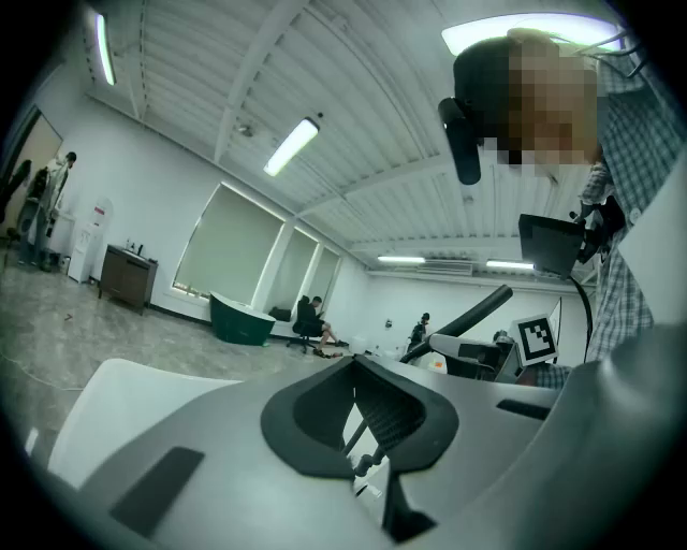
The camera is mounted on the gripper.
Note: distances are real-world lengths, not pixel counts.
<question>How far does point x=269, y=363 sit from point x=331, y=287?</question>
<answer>About 8.7 feet</answer>
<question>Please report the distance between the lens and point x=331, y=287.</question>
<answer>About 14.8 feet</answer>
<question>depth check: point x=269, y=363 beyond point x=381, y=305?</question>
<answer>Nope</answer>
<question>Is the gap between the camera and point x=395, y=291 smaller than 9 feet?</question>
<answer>Nope</answer>
